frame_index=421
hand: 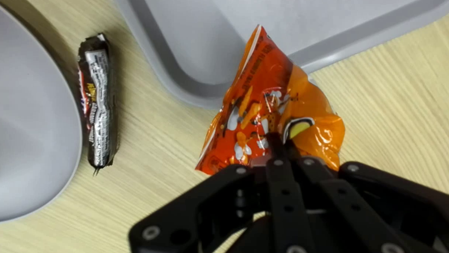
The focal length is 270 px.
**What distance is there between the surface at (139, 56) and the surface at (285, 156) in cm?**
I get 18.3 centimeters.

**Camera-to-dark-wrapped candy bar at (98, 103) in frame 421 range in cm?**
The camera is 24.6 centimeters from the dark-wrapped candy bar at (98, 103) in frame 421.

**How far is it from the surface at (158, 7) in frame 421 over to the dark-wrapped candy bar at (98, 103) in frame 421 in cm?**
Somewhere around 10.0 centimeters.

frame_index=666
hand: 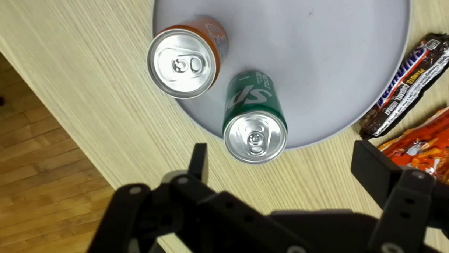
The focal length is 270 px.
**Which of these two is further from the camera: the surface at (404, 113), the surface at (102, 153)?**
That's the surface at (102, 153).

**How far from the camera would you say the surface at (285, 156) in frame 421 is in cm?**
I'd estimate 12.9 centimeters.

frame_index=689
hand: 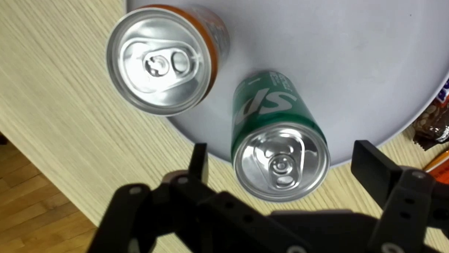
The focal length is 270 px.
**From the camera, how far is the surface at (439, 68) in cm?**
The depth is 21.5 centimeters.

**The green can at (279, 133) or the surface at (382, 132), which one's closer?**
That's the green can at (279, 133).

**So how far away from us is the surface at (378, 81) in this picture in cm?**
23.1 centimeters or so.

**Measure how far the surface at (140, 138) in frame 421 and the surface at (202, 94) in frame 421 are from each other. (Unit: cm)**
It's about 8.6 centimeters.

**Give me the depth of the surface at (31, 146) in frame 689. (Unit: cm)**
Estimated at 28.2 centimeters.

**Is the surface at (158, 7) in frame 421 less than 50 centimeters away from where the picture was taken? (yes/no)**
Yes.

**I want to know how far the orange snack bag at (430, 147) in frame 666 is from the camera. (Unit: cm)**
Depth: 30.1 centimeters.

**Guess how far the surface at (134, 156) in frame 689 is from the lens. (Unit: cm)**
Around 28.0 centimeters.

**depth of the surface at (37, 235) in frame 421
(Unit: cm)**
Looks like 34.1 centimeters.

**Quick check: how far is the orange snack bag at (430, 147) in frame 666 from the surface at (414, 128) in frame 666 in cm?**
It's about 2.8 centimeters.

